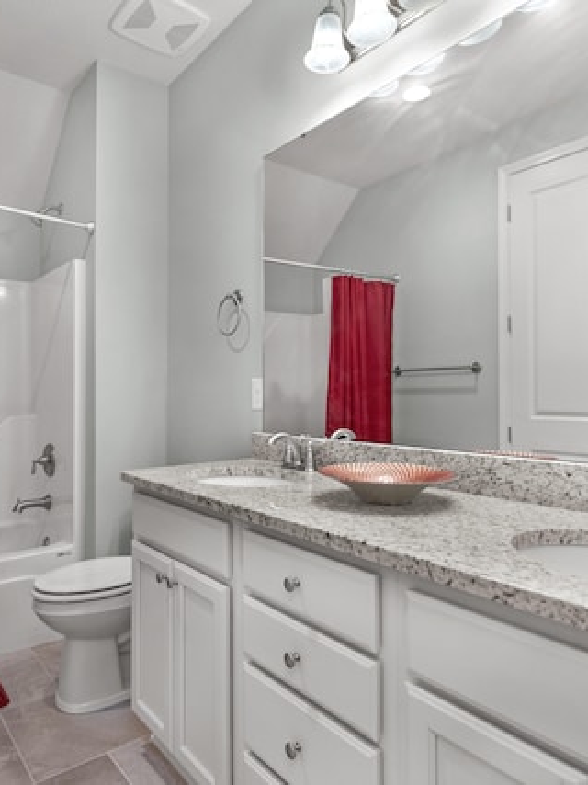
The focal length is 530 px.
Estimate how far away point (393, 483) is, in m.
1.276
